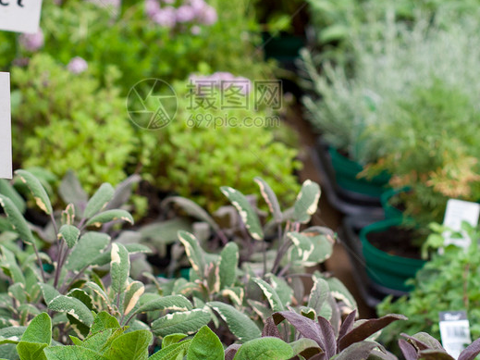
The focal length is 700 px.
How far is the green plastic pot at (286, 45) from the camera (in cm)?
305.5
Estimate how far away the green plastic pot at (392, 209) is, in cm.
199.7
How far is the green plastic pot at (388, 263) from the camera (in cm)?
177.9
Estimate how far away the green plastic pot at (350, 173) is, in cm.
223.4
